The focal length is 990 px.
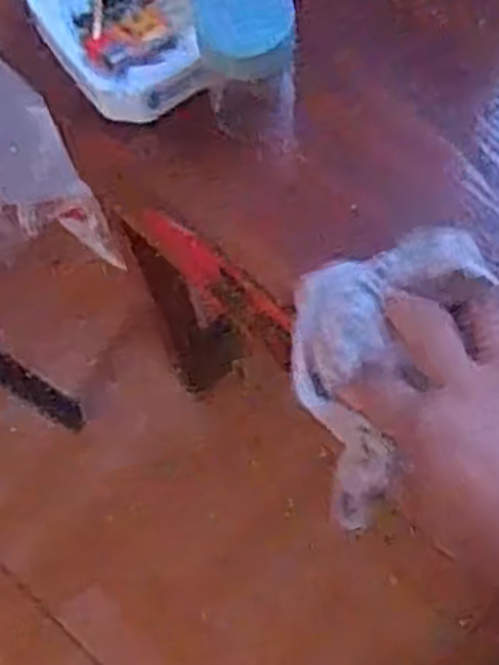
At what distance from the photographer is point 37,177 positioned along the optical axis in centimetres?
117.9

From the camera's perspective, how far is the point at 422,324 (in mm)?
466

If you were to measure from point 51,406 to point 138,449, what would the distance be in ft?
0.38

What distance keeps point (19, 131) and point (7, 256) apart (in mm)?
142

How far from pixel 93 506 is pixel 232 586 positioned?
8.52 inches

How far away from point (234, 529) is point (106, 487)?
0.17 meters

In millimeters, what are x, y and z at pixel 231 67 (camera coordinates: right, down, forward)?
(-9, -134, 522)

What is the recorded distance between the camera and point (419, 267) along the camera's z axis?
0.49m

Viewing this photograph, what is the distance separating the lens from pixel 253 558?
1279 mm

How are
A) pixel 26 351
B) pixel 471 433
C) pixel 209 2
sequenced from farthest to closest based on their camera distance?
pixel 26 351 > pixel 209 2 > pixel 471 433

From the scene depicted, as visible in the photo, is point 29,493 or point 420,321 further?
point 29,493

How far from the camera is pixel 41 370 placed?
1.21 m

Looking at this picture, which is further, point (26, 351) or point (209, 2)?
point (26, 351)

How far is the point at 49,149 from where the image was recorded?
1.17m

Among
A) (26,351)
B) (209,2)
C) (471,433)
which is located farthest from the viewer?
(26,351)

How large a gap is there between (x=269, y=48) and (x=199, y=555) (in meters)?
0.88

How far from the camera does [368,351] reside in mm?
487

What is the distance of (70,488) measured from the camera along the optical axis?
1244mm

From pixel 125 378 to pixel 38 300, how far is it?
0.453 feet

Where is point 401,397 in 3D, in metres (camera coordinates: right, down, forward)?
(0.071, 0.030, 0.455)

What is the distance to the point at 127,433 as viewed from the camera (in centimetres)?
122.9

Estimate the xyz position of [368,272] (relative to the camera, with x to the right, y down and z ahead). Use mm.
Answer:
(60, -30, 503)

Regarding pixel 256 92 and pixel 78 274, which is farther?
pixel 78 274
